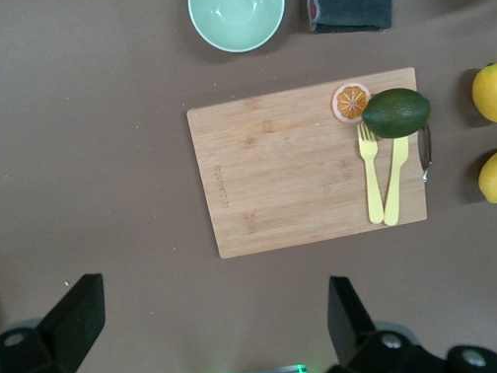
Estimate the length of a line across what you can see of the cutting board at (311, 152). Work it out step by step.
Actual size ≈ 23.8 cm
Opposite edges: (299, 87), (328, 237)
Apparent size = √((328 − 299)² + (237 − 87)²) = 153 px
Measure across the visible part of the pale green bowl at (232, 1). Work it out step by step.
Actual size ≈ 12.1 cm
Opposite edges: (188, 1), (284, 1)
Apparent size = 284 − 188 = 96 px
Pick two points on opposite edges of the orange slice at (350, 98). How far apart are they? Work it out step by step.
Actual size ≈ 5.7 cm
Opposite edges: (342, 120), (357, 83)
Apparent size = √((357 − 342)² + (120 − 83)²) = 40 px
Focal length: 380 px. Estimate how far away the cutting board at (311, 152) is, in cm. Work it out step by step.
Distance = focal length × actual size / apparent size = 380 × 23.8 / 153 = 59.1 cm
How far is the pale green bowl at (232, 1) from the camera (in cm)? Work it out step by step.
Distance = focal length × actual size / apparent size = 380 × 12.1 / 96 = 47.9 cm
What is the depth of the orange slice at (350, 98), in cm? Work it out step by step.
Distance = focal length × actual size / apparent size = 380 × 5.7 / 40 = 54.1 cm
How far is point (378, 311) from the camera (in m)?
0.644
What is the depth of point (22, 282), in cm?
61.8
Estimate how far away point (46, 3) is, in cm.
52.0
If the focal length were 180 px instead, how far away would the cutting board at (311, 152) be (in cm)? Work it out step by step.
Distance = focal length × actual size / apparent size = 180 × 23.8 / 153 = 28.0 cm
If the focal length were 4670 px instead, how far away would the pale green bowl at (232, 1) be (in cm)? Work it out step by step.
Distance = focal length × actual size / apparent size = 4670 × 12.1 / 96 = 588.6 cm
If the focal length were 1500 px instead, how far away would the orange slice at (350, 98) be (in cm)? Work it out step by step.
Distance = focal length × actual size / apparent size = 1500 × 5.7 / 40 = 213.8 cm
